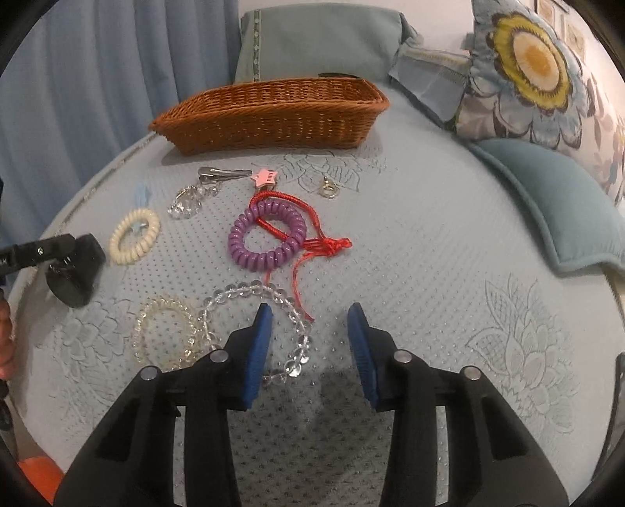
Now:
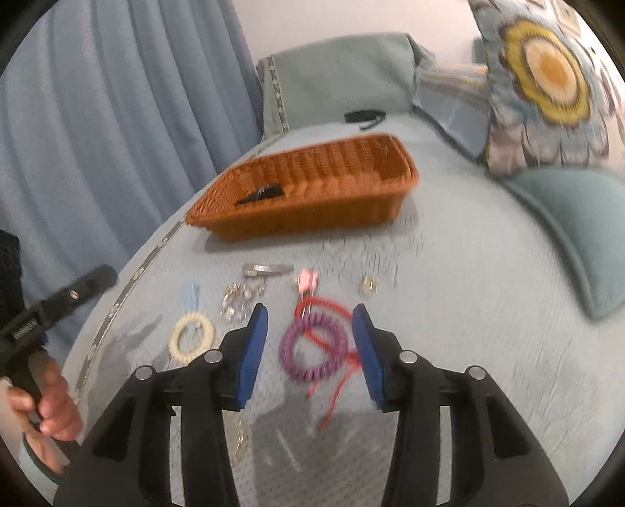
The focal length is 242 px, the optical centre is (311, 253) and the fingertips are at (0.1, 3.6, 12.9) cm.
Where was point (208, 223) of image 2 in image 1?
[170, 127]
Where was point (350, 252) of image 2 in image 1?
[311, 164]
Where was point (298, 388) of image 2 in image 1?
[248, 277]
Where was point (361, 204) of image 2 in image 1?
[328, 120]
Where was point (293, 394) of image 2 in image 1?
[242, 284]
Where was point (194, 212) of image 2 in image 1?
[158, 120]
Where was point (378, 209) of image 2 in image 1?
[344, 129]
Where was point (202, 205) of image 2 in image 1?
[167, 116]
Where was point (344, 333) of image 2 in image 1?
[302, 222]
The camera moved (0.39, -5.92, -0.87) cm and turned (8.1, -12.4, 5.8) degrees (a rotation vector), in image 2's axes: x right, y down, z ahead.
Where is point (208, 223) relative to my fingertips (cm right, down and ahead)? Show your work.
Match in image 1: (170, 127)
Lens distortion: too large to triangulate
Depth by eye ≈ 27.1 cm
Right of the camera ≈ -12.5 cm
Down from the camera ≈ -3.6 cm
From the fingertips = (right, down, depth) − fingertips = (-12.5, -3.6, 27.1) − (0.1, 3.6, 12.9) = (-12.6, -7.2, 14.2) cm
Between the fingers? no
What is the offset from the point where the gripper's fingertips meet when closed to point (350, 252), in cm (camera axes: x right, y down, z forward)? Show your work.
Match in image 1: (311, 164)
Lens distortion: too large to triangulate
Depth by eye ≈ 24.8 cm
Right of the camera = (x − centre x) × depth / focal length = (350 − 311) × 24.8 / 242 = 4.0 cm
Down from the camera = (y − centre y) × depth / focal length = (252 − 253) × 24.8 / 242 = -0.1 cm
From the fingertips = (right, down, depth) − fingertips = (4.0, -0.1, 24.8) − (0.1, 3.6, 12.9) = (3.9, -3.7, 11.9) cm
Between the fingers? no
